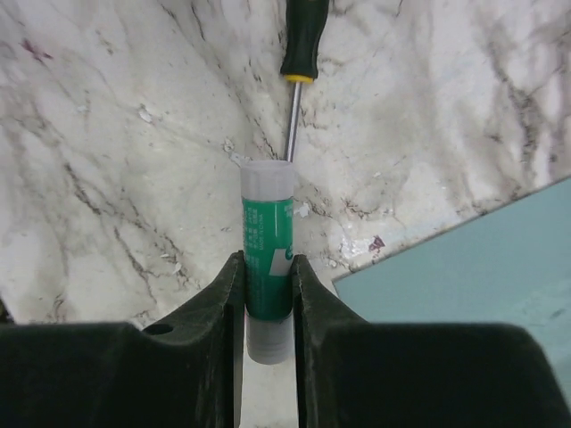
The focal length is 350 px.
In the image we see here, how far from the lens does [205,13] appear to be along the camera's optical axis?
168 mm

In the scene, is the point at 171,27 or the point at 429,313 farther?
the point at 429,313

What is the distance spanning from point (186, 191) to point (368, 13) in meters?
0.129

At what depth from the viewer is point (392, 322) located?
206 mm

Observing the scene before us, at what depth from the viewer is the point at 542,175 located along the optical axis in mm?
193

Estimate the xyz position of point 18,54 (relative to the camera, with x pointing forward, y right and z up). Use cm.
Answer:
(16.8, -13.1, 7.9)

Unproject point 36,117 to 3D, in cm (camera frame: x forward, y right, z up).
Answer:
(17.5, -12.7, 5.0)

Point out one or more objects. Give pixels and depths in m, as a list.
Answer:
- envelope (482, 259): 0.200 m
- glue stick (267, 223): 0.123 m

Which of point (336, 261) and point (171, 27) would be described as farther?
point (336, 261)

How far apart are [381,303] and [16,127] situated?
21.6 cm

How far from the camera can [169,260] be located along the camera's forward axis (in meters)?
0.194

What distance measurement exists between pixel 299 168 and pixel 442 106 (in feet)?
0.269

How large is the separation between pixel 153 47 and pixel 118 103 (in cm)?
3.3

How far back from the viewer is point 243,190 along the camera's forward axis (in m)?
0.124

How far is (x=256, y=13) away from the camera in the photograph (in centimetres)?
16.9

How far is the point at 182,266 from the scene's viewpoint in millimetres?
195

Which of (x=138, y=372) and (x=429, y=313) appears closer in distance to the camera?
(x=138, y=372)

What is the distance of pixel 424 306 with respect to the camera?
205 millimetres
